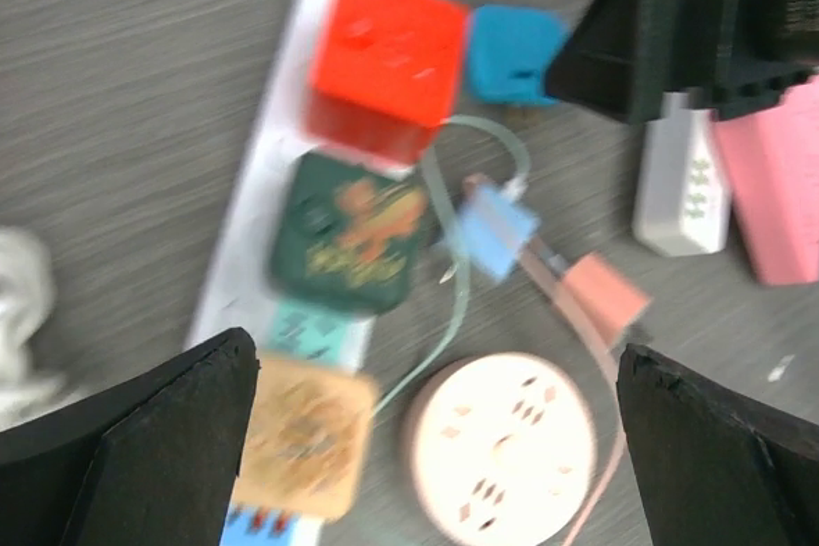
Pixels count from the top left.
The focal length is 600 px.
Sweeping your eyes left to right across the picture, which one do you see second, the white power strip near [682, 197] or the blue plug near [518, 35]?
the white power strip
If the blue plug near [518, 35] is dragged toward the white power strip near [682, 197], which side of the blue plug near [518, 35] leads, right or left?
right
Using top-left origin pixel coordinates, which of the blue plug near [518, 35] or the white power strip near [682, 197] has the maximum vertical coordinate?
the white power strip
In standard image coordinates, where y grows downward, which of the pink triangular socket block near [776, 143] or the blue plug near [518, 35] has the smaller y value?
the blue plug
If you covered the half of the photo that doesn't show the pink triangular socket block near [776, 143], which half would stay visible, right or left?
right
